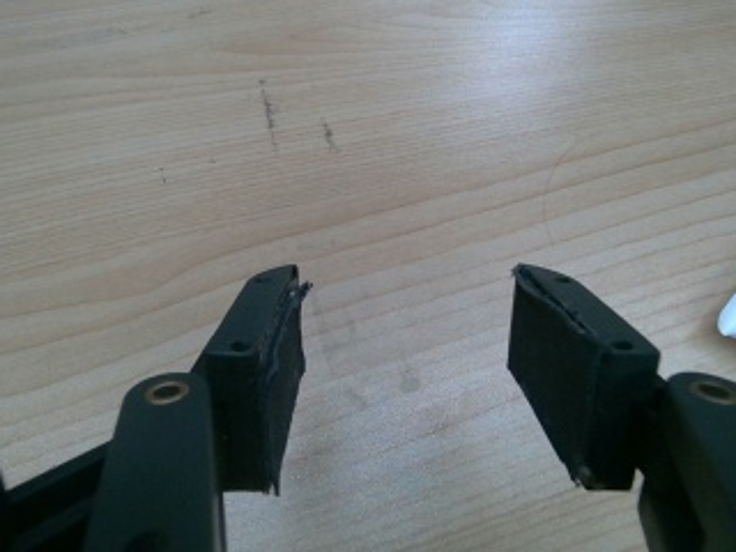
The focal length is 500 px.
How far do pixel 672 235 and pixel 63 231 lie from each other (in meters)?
0.211

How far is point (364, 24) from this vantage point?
0.752 feet

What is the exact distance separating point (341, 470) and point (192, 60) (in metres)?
0.182

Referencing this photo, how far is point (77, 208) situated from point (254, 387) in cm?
14.2

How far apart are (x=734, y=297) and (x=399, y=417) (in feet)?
0.354

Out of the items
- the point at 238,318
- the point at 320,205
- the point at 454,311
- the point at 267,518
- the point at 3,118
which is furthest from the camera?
the point at 3,118

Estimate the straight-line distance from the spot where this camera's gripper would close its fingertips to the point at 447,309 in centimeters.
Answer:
4.8

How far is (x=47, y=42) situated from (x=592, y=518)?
0.917ft

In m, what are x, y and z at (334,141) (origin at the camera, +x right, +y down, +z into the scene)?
(-0.013, -0.052, 0.193)

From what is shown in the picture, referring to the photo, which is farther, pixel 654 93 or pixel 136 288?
pixel 654 93

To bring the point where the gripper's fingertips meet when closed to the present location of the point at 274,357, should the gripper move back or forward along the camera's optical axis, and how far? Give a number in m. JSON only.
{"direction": "back", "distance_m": 0.035}

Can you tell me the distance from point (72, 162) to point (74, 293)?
5.9 centimetres

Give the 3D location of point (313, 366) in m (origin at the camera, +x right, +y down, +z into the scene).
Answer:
(-0.016, 0.027, 0.147)

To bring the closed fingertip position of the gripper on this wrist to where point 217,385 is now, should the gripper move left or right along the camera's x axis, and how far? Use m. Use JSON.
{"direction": "left", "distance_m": 0.028}

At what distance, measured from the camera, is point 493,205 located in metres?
0.178

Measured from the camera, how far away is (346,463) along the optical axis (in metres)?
0.134

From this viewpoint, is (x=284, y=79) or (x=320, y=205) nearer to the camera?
(x=320, y=205)

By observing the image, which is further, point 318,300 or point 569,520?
point 318,300

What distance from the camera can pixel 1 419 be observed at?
0.138 meters

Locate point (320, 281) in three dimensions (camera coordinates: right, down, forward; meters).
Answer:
(-0.015, 0.002, 0.162)

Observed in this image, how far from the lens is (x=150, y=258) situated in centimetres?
16.6

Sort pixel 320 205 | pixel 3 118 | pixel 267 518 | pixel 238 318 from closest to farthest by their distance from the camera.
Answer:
1. pixel 238 318
2. pixel 267 518
3. pixel 320 205
4. pixel 3 118

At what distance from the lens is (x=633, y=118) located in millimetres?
201

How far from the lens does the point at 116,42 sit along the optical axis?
222 mm

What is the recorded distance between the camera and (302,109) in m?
0.201

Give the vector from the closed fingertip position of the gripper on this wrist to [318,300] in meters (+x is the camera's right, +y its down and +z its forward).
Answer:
(-0.022, 0.000, 0.045)

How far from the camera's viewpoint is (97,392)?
142mm
